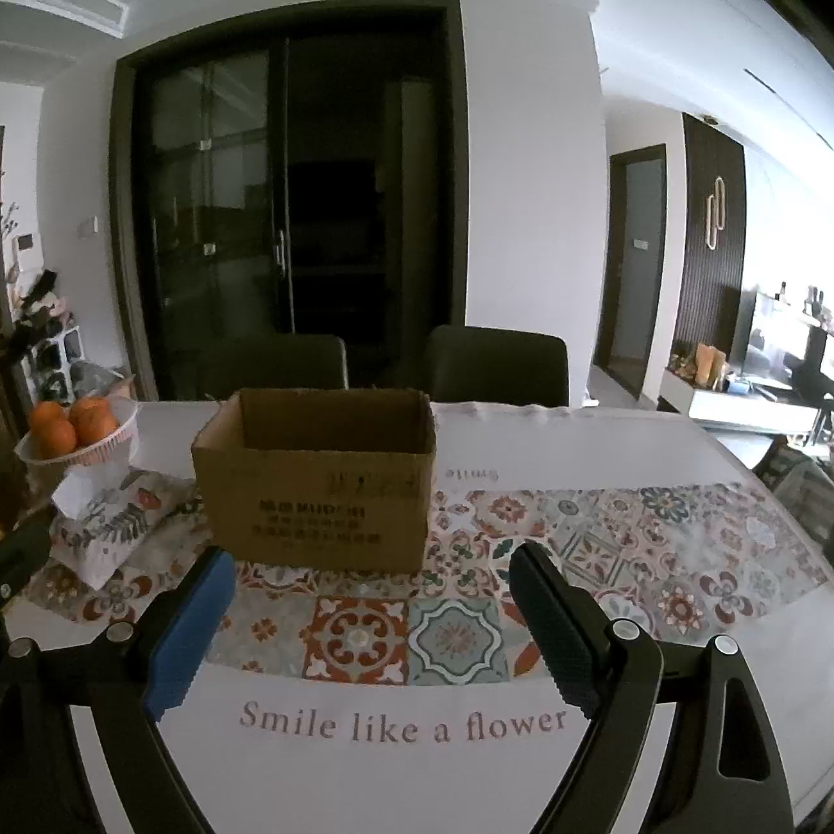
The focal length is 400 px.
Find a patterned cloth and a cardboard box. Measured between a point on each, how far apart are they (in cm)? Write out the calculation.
Patterned cloth: at (690, 562), depth ≈ 37.5 cm
Cardboard box: at (312, 479), depth ≈ 35.4 cm
Difference across the image ≈ 48.8 cm
Depth difference = 37.5 - 35.4 = 2.1 cm
Straight-line distance = √(difference across the image² + depth difference²) = √(48.8² + 2.1²) = 48.8 cm
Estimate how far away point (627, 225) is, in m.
2.695
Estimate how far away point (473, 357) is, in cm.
94.0
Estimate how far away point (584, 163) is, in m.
1.124
